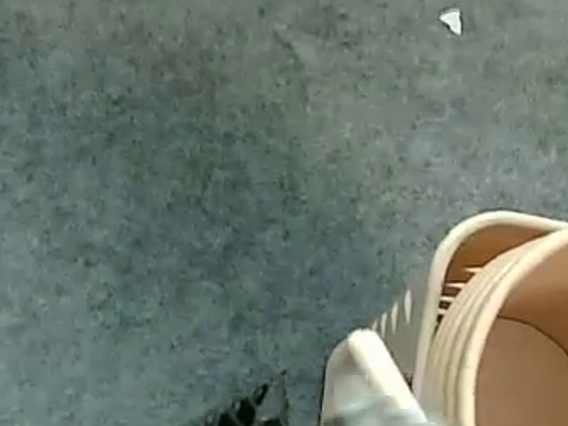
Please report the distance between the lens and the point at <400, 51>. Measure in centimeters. Roughly 37.2 cm.
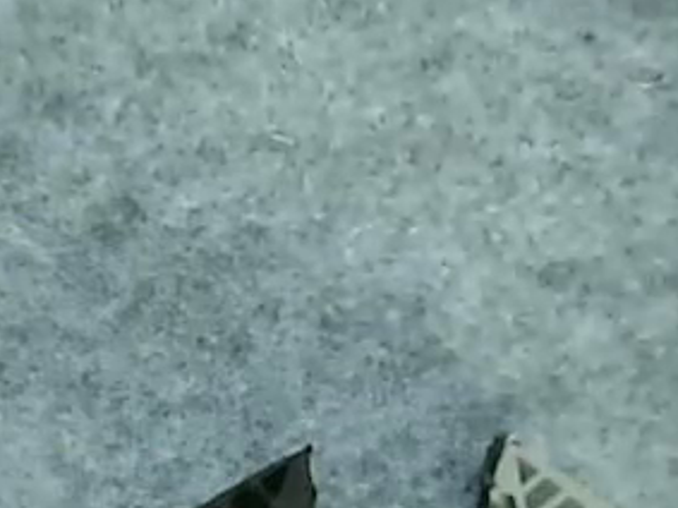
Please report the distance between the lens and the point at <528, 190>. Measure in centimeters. Roughly 12.0 cm.
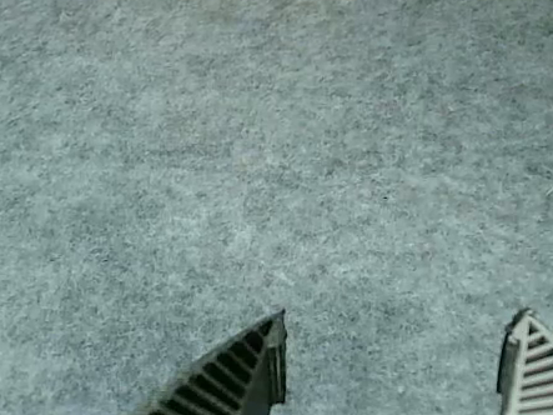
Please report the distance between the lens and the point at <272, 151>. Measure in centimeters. Roughly 21.3 cm.
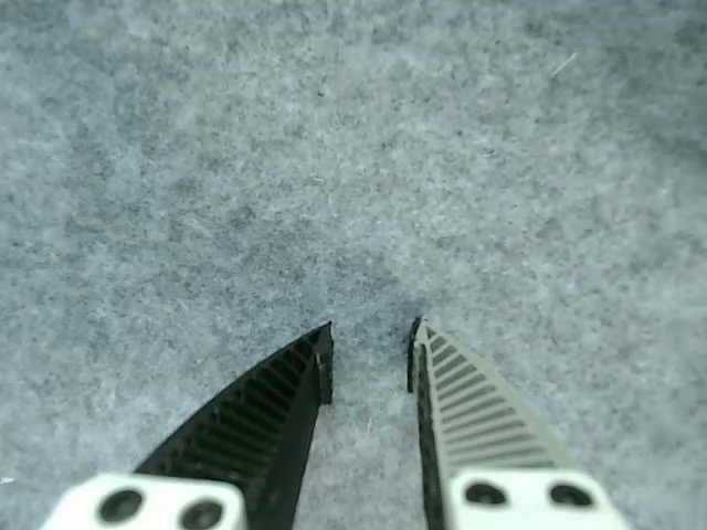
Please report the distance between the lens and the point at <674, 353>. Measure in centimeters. Roughly 11.9 cm.
